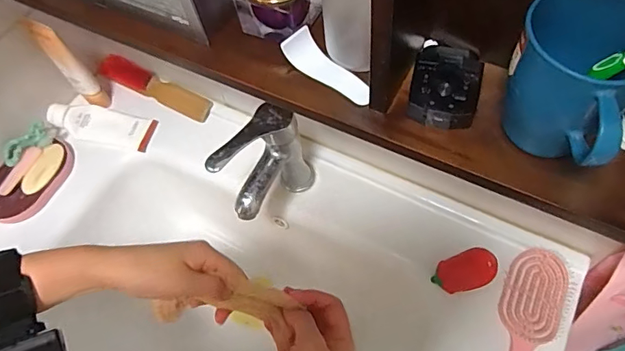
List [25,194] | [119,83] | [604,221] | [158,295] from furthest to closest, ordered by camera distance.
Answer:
[119,83]
[25,194]
[158,295]
[604,221]

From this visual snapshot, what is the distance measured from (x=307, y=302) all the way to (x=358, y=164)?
0.293 metres

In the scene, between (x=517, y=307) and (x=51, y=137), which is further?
(x=51, y=137)

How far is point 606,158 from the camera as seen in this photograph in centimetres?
26.3

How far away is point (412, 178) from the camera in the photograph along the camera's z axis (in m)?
0.647

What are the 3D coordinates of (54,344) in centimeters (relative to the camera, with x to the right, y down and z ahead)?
(-20.8, 13.7, 38.8)

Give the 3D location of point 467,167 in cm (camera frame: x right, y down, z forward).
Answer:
(12.0, -0.6, 34.7)

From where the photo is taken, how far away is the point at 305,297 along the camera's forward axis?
41.7cm

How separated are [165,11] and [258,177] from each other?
0.208 meters

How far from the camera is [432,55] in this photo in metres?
0.372

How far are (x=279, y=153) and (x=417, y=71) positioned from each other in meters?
0.236

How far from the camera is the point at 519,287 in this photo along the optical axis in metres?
0.561

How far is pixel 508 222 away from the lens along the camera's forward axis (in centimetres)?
60.4

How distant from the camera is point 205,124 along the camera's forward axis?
732 mm

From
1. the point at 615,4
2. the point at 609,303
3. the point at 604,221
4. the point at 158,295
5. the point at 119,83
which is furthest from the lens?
the point at 119,83

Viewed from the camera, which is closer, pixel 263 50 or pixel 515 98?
pixel 515 98

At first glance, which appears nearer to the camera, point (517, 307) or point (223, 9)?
point (223, 9)

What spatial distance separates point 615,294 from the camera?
1.719 feet

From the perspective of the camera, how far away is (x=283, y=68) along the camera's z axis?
1.346ft

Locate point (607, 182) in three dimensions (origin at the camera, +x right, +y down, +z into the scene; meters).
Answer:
(0.222, 0.005, 0.328)

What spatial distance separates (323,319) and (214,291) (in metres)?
0.105

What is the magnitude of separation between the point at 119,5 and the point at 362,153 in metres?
0.361

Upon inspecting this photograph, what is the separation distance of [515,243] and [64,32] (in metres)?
0.753
